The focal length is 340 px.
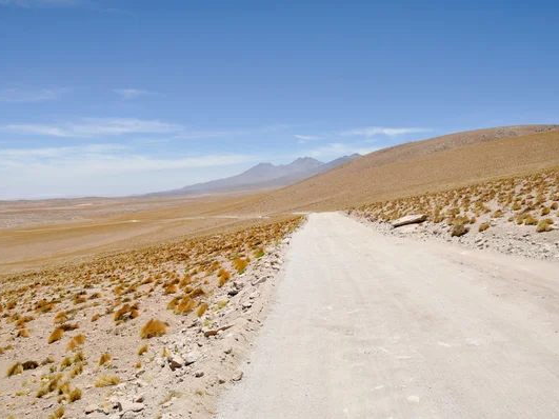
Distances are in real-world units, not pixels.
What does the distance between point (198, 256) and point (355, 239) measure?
9728 mm

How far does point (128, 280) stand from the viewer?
17.2m

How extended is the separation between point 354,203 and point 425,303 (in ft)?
168

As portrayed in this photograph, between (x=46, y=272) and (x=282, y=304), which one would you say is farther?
(x=46, y=272)

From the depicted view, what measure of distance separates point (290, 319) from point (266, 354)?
1643mm

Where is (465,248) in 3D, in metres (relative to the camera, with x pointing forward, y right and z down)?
(13.50, 7.43, 1.58)

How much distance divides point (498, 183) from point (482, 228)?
16591mm

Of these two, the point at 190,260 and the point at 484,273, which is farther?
the point at 190,260

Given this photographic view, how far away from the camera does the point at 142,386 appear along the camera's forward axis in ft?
19.5

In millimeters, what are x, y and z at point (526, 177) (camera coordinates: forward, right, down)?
(27795, 20412, -2637)

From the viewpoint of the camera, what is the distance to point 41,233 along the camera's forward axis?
7011cm

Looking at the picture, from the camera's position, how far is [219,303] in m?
10.3

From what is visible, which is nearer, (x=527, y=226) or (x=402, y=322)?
(x=402, y=322)

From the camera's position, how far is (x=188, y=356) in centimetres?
633

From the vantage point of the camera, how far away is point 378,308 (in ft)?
25.0

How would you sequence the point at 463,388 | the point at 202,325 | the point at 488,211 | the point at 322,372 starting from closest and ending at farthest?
the point at 463,388, the point at 322,372, the point at 202,325, the point at 488,211

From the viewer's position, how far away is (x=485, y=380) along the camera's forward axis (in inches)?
175

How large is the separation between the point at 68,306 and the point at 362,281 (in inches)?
451

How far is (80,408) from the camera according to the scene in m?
5.97

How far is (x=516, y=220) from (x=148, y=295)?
16.0 metres

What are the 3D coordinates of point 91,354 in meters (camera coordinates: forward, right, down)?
(8.74, -4.72, 3.63)

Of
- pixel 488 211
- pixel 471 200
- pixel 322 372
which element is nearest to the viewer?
pixel 322 372

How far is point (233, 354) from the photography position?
19.8 feet
